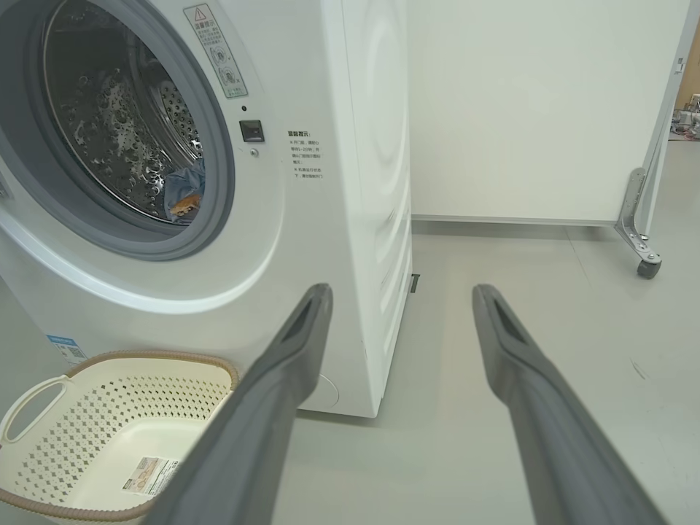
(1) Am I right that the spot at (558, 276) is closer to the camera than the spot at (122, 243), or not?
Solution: No.
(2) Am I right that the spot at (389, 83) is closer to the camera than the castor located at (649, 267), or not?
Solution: Yes.
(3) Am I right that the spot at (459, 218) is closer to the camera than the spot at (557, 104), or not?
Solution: No.
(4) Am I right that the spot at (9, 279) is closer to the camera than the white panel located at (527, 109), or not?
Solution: Yes.
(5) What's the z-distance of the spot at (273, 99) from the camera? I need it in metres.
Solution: 0.314
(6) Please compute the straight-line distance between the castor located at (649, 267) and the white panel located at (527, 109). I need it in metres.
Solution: 0.468
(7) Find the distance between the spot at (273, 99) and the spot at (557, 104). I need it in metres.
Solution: 0.730
